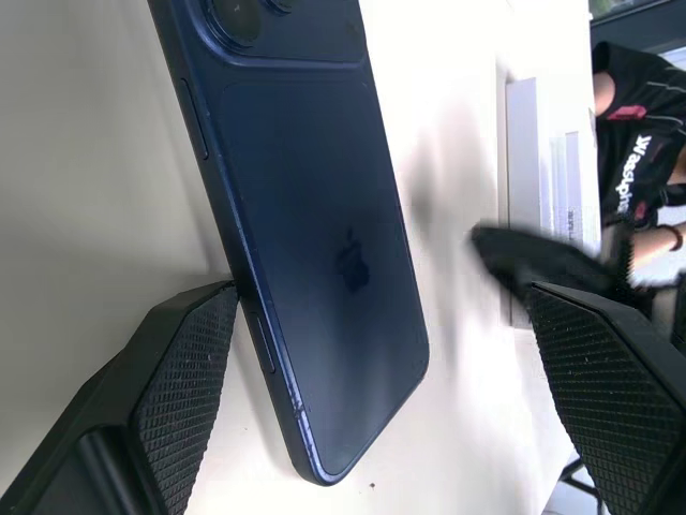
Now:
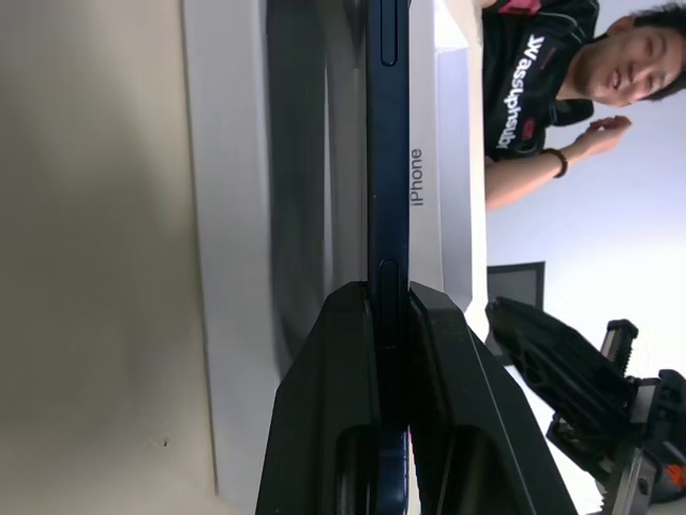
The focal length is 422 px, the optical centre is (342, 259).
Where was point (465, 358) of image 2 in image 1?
on the gripper
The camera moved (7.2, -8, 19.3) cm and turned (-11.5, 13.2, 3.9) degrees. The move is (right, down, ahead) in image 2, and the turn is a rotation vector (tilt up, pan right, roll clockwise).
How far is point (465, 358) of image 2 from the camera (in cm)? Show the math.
In image 1: it moves with the camera, so can't triangulate
Depth by eye ≈ 6.6 cm
